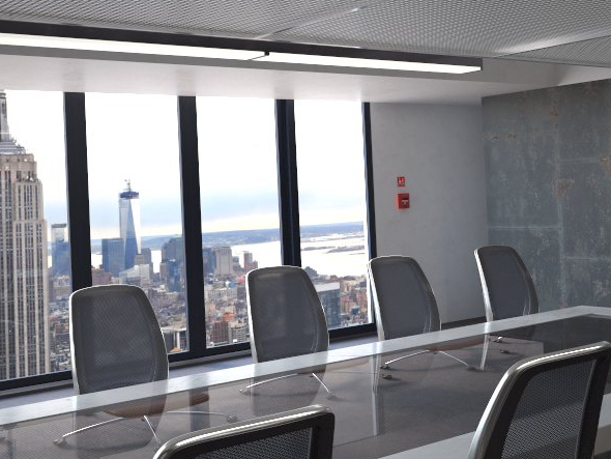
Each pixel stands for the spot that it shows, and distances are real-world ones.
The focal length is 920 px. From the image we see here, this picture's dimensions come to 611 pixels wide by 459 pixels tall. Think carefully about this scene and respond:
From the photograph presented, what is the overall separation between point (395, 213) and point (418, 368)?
6126 mm

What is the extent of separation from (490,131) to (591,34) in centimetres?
529

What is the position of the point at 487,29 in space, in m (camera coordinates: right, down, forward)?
(0.86, -0.95, 4.32)

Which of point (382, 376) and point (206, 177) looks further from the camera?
point (206, 177)

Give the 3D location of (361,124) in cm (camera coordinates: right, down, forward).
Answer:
(62, -115, 1007)

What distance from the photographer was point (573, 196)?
9.08m

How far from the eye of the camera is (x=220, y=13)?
3.67 meters

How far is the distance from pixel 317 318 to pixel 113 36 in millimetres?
1952

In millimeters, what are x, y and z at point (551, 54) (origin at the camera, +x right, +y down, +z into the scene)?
(1421, -1011, 5261)

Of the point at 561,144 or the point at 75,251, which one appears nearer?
the point at 75,251

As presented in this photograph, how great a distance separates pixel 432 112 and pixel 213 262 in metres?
3.38

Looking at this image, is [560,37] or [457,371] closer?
[457,371]

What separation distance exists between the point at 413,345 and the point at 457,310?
6188 mm

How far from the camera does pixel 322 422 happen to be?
71.7 inches

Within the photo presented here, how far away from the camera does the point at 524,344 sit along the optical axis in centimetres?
479

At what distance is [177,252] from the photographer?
28.7ft

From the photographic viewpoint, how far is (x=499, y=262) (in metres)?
6.18

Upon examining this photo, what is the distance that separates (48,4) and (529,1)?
190 cm

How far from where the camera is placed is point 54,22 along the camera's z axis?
3579mm

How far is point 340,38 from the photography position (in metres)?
4.40

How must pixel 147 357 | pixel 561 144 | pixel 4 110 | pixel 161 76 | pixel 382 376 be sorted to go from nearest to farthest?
pixel 382 376, pixel 147 357, pixel 161 76, pixel 4 110, pixel 561 144

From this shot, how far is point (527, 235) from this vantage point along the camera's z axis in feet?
31.4

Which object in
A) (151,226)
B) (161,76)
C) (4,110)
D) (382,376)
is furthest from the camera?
(151,226)
